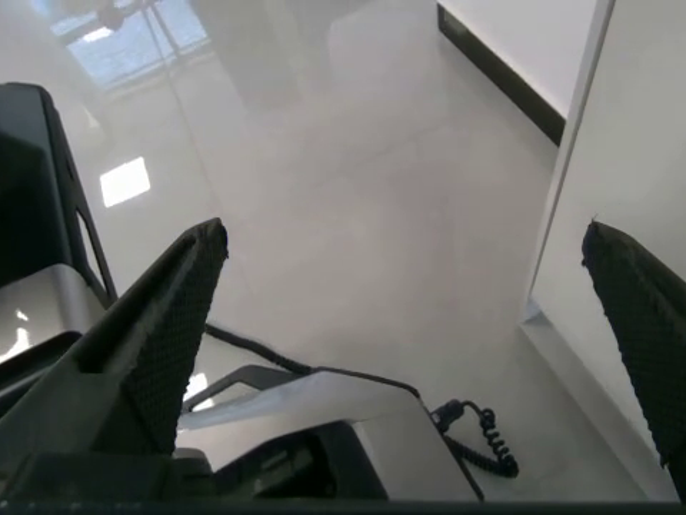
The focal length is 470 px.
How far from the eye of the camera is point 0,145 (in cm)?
31.8

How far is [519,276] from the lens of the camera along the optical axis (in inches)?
26.00

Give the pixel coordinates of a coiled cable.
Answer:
(472, 422)

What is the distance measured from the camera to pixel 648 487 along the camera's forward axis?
0.510 metres

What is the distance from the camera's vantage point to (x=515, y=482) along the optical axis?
22.19 inches

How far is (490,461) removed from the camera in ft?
1.905
